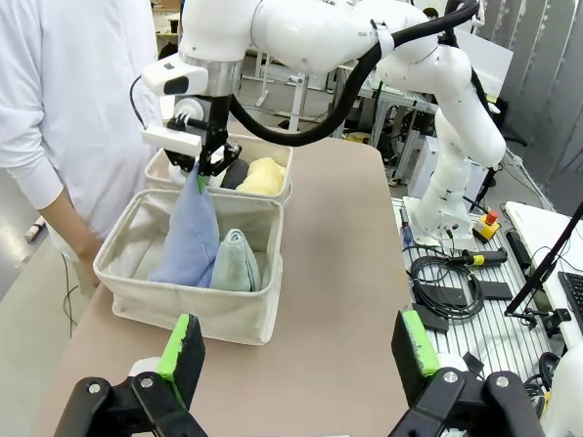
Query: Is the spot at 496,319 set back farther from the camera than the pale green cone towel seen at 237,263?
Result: Yes
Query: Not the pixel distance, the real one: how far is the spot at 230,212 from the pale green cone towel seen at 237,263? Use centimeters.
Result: 19.2 cm
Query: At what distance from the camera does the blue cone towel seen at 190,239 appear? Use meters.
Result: 0.535 m
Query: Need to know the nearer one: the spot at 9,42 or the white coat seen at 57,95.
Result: The spot at 9,42
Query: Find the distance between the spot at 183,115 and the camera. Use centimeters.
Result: 40.0 cm
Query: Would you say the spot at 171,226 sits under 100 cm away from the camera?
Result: Yes
